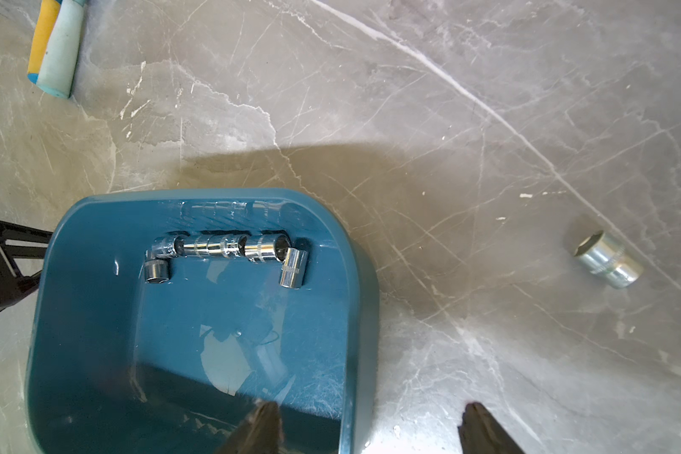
Q: Compute the x-y correction (gripper frame, no approach) needed to point the gripper at the silver socket at [602, 254]. I need it in cm. Roughly is fine.
A: 11 cm right; 3 cm up
Q: How much approach distance remains between the fingertips and the silver socket at [602, 254]? I need it in cm. Roughly is fine.
A: 6 cm
